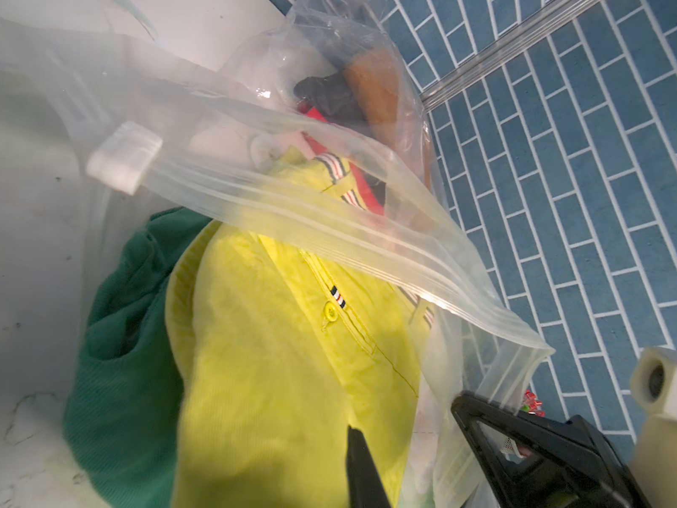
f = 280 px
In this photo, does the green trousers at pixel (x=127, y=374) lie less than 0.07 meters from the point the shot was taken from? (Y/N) N
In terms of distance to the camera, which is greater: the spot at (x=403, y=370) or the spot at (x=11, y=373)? the spot at (x=403, y=370)
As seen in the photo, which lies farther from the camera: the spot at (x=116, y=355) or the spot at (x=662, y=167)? the spot at (x=662, y=167)
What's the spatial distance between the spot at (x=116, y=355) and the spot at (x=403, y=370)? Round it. 0.23 meters
